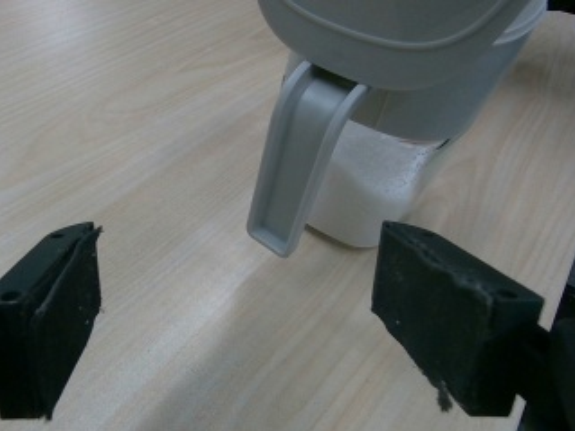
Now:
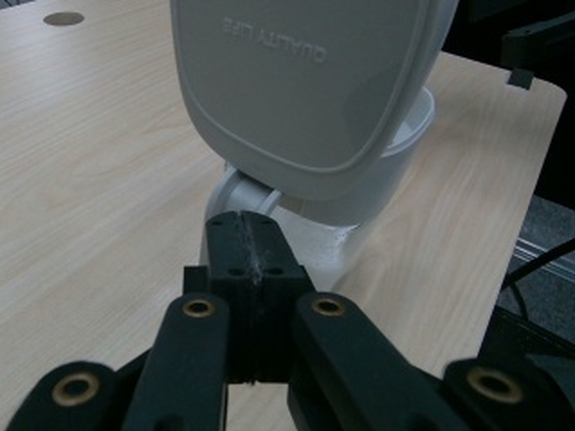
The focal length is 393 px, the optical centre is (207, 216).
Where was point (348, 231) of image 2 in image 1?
[430, 150]
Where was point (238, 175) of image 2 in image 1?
[311, 73]
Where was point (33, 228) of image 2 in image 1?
[64, 161]
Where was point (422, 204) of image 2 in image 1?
[487, 149]
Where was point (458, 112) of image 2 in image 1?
[523, 57]
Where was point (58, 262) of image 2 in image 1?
[92, 195]
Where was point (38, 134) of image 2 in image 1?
[67, 71]
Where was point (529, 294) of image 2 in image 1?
hidden
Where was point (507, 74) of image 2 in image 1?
out of view
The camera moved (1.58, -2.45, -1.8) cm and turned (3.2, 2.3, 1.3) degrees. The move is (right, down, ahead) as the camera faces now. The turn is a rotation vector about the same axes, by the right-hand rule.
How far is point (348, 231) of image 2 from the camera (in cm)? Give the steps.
Same point in image 1: (430, 150)
Lens distortion: small
With the camera's turn undone = (430, 150) rotated by (-3.2, -2.3, -1.3) degrees = (407, 169)
Disparity in y = 169 - 231 = -62 px
Pixels from centre = 169 - 216 = -47 px
Depth = (focal length * move down - pixels from centre * move ahead) / disparity = (393 * (-2.45) - (-47) * (-1.8)) / (-62) = (-962.85 - 84.6) / (-62) = -1047.45 / (-62) = 16.9 cm
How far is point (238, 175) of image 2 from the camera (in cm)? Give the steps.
Same point in image 1: (311, 73)
Lens distortion: small
With the camera's turn undone = (311, 73) rotated by (-3.2, -2.3, -1.3) degrees = (290, 97)
Disparity in y = 97 - 175 = -78 px
Pixels from centre = 97 - 216 = -119 px
Depth = (focal length * move down - pixels from centre * move ahead) / disparity = (393 * (-2.45) - (-119) * (-1.8)) / (-78) = (-962.85 - 214.2) / (-78) = -1177.05 / (-78) = 15.1 cm
